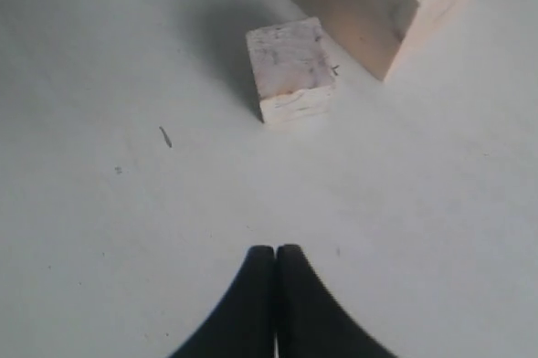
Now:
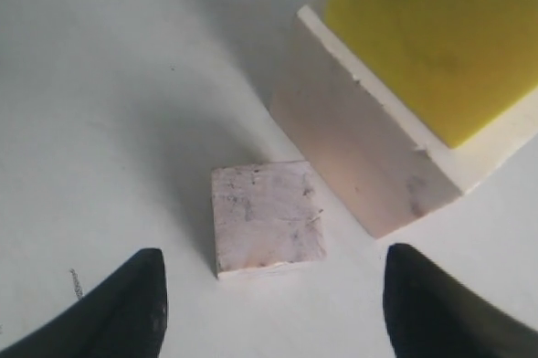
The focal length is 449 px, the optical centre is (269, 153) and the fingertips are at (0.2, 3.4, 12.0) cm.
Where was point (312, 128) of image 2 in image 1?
out of view
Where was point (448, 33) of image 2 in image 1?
out of view
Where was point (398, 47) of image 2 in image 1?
out of view
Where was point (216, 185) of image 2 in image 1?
[250, 43]
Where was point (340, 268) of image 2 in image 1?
[355, 107]
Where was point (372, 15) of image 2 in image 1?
out of view
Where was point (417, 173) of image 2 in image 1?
[392, 1]
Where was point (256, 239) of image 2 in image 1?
[283, 76]
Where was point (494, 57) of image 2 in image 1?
out of view
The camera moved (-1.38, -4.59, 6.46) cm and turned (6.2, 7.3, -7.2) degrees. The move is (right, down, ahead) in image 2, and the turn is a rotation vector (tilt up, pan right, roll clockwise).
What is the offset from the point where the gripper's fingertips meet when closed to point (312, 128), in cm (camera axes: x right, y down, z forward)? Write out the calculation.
In image 1: out of view, so can't triangulate
Depth by eye ≈ 19.4 cm
Right of the camera = (x − centre x) × depth ÷ focal length = (312 − 269) × 19.4 ÷ 449 = 1.9 cm
Down from the camera = (y − centre y) × depth ÷ focal length = (128 − 153) × 19.4 ÷ 449 = -1.1 cm
From the fingertips = (right, down, depth) − fingertips = (1.9, -1.1, 19.4) − (0.2, 3.4, 12.0) = (1.7, -4.5, 7.4) cm
If I closed now, would that point be between the fingertips? no
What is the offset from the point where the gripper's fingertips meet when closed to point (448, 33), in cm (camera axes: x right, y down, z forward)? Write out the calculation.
In image 1: out of view, so can't triangulate
Depth by eye ≈ 11.4 cm
Right of the camera = (x − centre x) × depth ÷ focal length = (448 − 269) × 11.4 ÷ 449 = 4.5 cm
Down from the camera = (y − centre y) × depth ÷ focal length = (33 − 153) × 11.4 ÷ 449 = -3.0 cm
From the fingertips = (right, down, depth) − fingertips = (4.5, -3.0, 11.4) − (0.2, 3.4, 12.0) = (4.3, -6.4, -0.6) cm
If I closed now, would that point be between the fingertips? no
